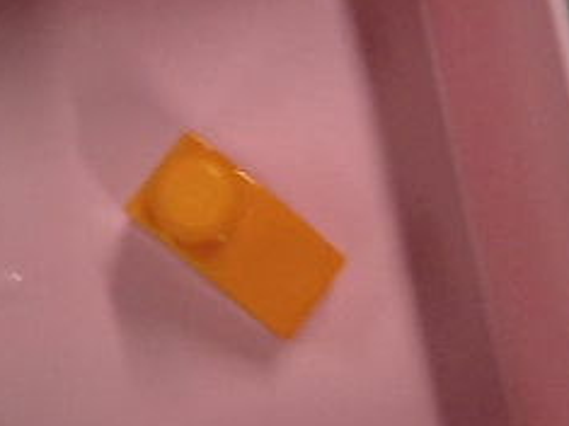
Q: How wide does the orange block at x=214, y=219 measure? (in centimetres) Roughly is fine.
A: 3 cm
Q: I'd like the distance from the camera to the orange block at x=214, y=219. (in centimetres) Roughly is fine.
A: 31 cm
